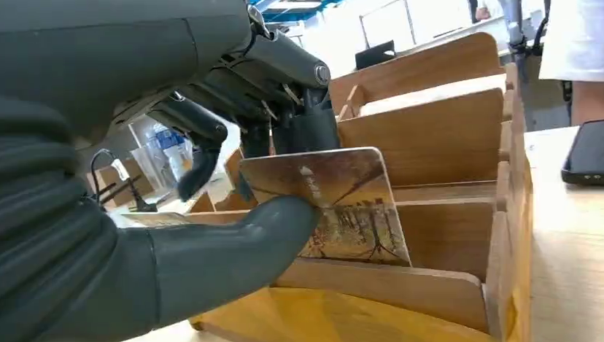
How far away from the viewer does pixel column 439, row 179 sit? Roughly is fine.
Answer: Around 20 centimeters.
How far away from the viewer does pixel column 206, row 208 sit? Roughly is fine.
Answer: Around 25 centimeters.
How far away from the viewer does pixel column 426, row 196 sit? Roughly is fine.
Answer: Around 20 centimeters.
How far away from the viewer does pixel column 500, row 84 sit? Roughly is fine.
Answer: Around 19 centimeters.
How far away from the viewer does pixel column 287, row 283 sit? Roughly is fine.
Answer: Around 15 centimeters.
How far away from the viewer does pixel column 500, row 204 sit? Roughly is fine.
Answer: Around 12 centimeters.
